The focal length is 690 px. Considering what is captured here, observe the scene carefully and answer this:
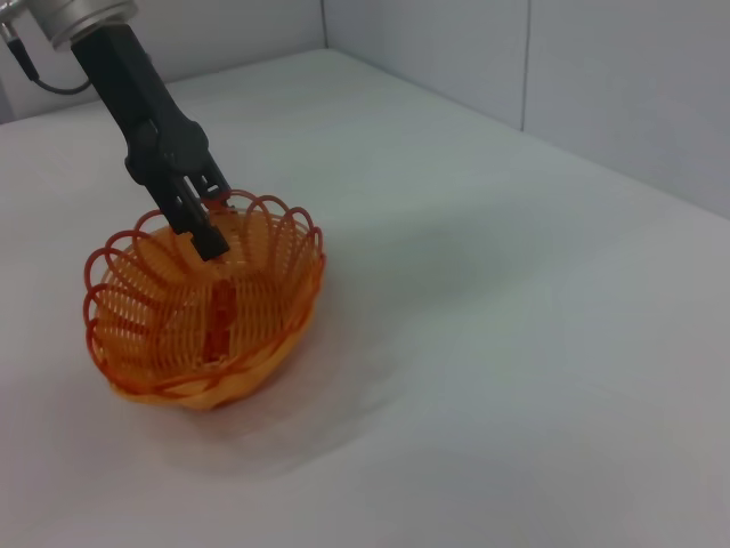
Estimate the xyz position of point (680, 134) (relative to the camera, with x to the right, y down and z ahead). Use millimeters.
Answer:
(212, -98, 481)

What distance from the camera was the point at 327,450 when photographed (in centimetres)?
32.7

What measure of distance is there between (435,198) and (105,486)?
12.30 inches

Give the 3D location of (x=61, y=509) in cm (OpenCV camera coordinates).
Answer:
(-13.9, 10.4, 31.1)

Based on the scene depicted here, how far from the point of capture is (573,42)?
0.54 m

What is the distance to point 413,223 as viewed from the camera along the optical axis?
19.62 inches

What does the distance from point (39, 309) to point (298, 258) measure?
6.99 inches

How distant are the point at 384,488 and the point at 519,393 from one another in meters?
0.09

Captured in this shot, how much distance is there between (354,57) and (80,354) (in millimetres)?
565

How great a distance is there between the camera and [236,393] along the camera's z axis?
1.141 feet

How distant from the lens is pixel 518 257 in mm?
450

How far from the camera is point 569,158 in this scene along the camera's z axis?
56.7cm

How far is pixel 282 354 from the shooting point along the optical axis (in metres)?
0.35

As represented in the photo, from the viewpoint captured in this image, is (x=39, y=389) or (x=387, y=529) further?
(x=39, y=389)

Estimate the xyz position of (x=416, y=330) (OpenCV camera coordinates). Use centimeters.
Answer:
(2.5, 3.2, 39.6)

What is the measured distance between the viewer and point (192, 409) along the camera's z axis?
0.36 metres

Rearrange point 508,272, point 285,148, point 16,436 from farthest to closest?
point 285,148
point 508,272
point 16,436

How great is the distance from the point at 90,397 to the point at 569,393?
250 mm

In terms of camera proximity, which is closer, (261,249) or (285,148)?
(261,249)

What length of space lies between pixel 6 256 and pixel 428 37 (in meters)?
0.44

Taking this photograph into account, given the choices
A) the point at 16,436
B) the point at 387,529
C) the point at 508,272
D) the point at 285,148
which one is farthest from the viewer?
the point at 285,148

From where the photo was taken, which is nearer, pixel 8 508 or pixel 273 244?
pixel 8 508

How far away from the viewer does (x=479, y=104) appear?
0.66 metres
